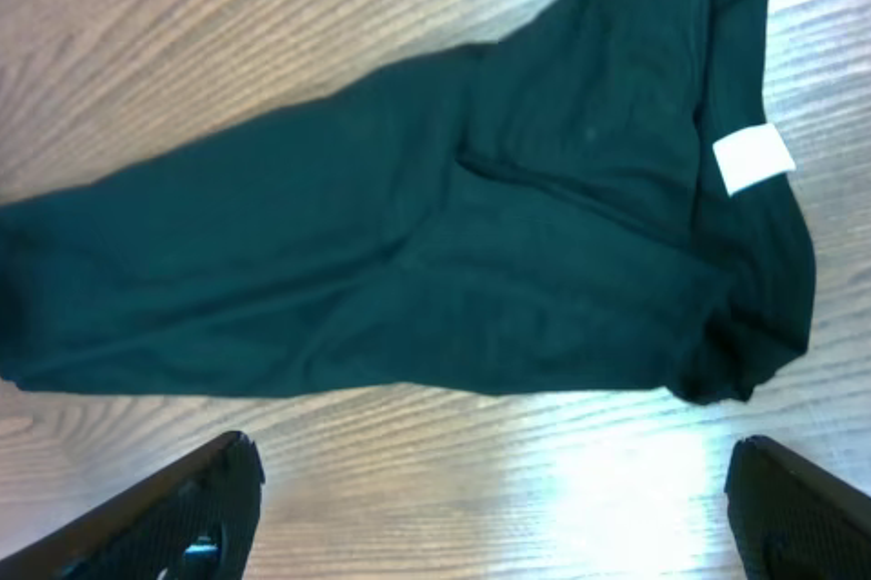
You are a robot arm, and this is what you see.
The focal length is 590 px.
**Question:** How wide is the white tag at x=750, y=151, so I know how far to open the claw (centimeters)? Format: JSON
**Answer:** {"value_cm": 3.3}

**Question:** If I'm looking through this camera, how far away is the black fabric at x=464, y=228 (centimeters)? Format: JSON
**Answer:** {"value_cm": 33.3}

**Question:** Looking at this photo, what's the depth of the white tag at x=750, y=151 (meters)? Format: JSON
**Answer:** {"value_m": 0.298}

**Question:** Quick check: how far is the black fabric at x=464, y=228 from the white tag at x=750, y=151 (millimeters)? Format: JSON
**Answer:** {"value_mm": 155}

